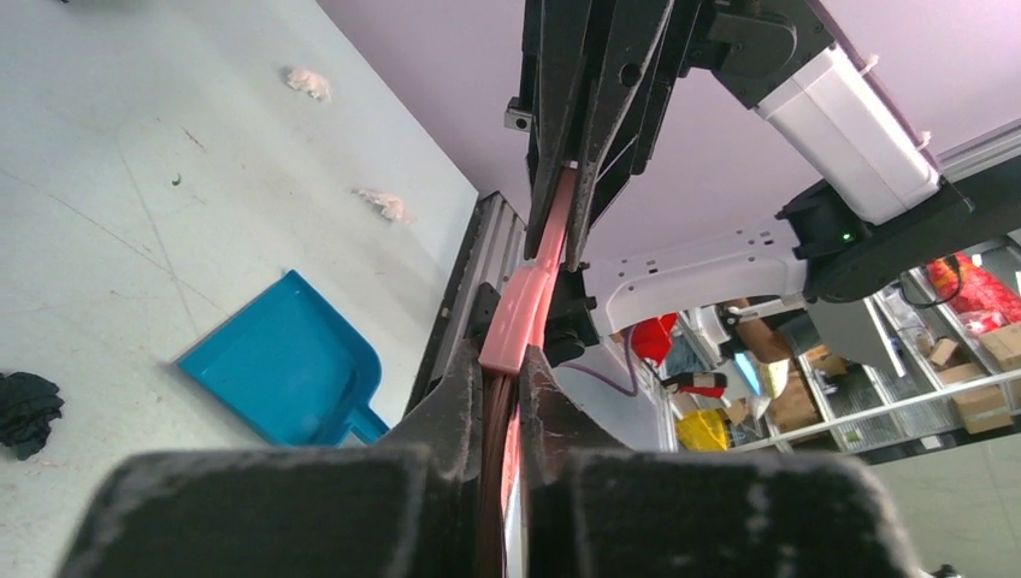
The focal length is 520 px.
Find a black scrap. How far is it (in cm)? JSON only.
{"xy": [30, 400], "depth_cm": 24.5}
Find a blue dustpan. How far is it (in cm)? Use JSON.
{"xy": [288, 366], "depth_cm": 37.9}
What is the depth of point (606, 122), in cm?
20.8
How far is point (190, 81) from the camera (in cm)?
41.6
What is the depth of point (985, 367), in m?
3.12
